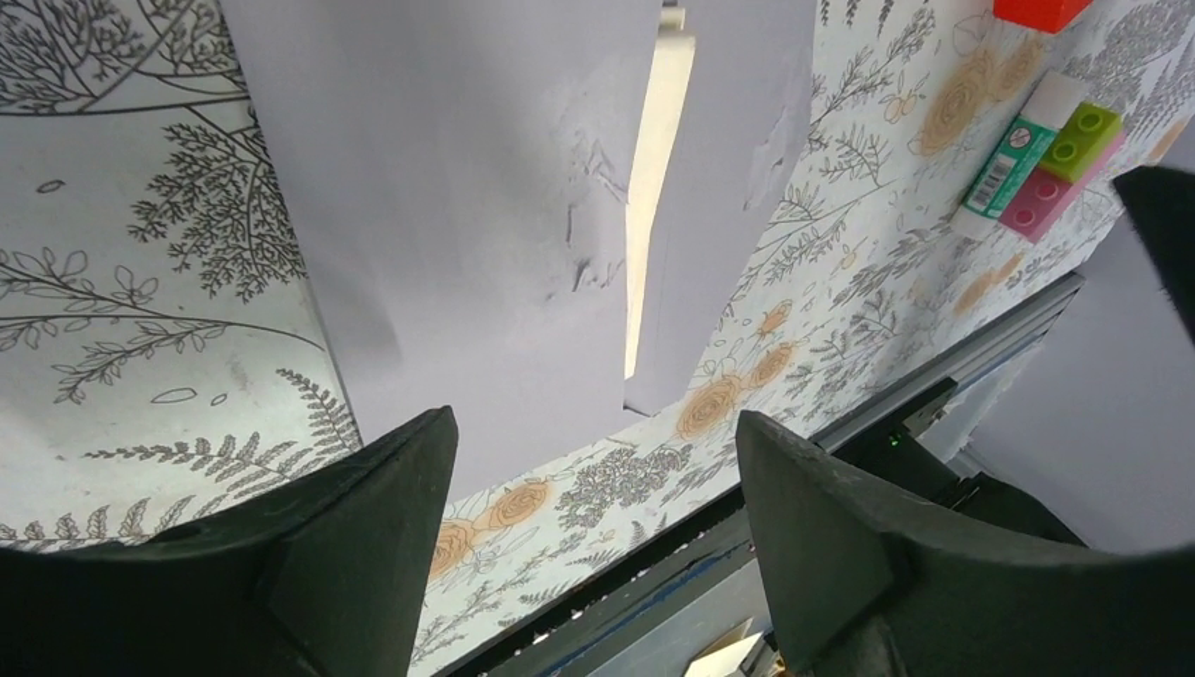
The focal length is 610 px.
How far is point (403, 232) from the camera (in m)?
0.15
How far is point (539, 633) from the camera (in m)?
0.37
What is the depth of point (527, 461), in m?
0.23
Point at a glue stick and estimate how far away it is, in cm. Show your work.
Pixel: (1060, 92)
Opposite edges: (965, 234), (1068, 78)
Size in the image = sqrt((1068 - 965)^2 + (234 - 78)^2) = 187 px
Physical size: about 9.2 cm
Depth = focal length * physical size / size in the image = 610 * 9.2 / 187 = 30.0 cm
